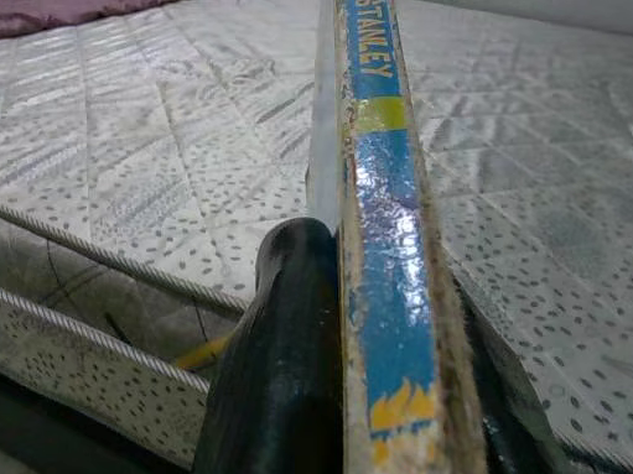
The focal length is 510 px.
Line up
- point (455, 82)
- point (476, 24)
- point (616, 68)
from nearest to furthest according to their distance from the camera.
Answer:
point (455, 82) → point (616, 68) → point (476, 24)

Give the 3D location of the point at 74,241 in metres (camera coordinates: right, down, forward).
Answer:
(-0.199, 0.004, 0.413)

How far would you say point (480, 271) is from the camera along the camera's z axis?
0.43 metres

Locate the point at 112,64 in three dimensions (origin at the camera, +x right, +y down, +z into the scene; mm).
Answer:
(-320, -270, 770)

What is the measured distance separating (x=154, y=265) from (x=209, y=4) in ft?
3.13

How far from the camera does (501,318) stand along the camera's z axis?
39.1cm

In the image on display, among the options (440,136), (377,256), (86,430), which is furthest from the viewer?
(440,136)

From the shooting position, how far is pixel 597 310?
412 millimetres

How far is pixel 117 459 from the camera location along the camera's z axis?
509mm

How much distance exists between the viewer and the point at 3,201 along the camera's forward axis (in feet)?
1.50

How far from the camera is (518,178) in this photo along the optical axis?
0.58m

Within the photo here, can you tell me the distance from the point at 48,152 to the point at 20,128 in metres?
0.08

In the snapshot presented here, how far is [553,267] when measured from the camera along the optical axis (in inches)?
17.75

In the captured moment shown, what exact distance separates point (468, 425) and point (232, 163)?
1.669 ft

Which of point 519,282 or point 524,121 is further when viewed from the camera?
point 524,121

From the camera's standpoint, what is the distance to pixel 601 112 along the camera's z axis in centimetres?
79.3

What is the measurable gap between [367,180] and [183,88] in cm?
70.3

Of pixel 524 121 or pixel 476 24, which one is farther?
pixel 476 24

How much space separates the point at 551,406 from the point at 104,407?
0.38 metres

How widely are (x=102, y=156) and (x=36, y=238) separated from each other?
13.5 centimetres

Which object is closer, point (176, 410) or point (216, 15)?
point (176, 410)

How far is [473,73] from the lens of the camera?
89.1cm

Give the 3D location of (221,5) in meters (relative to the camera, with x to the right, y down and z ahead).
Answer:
(-0.224, -0.546, 1.153)
